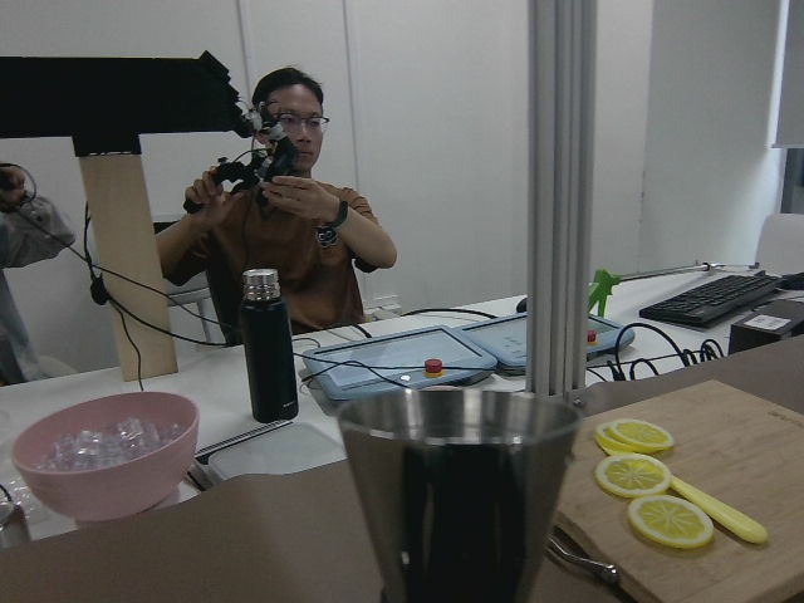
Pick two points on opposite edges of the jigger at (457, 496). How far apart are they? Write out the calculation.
Actual size: about 8.2 cm
Opposite edges: (359, 496), (557, 496)
Size in pixels = 557 - 359 = 198 px
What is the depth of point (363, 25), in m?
2.416
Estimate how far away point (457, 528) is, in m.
0.219
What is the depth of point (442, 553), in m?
0.224
